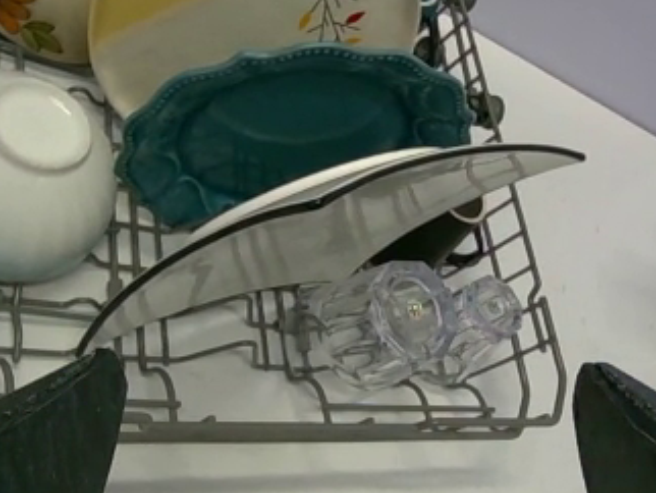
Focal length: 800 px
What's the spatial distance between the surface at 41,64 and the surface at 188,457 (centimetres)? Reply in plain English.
The distance of the surface at 41,64 from the surface at 188,457 is about 26.7 cm.
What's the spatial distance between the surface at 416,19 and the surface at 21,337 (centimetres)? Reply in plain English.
The distance of the surface at 416,19 from the surface at 21,337 is about 31.5 cm.
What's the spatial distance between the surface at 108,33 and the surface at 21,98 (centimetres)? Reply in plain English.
The distance of the surface at 108,33 from the surface at 21,98 is about 8.4 cm.
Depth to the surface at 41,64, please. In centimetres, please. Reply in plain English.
From the viewpoint of this photo, the surface at 41,64 is 52.5 cm away.
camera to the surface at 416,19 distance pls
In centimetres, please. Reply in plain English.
The surface at 416,19 lies at roughly 53.3 cm from the camera.
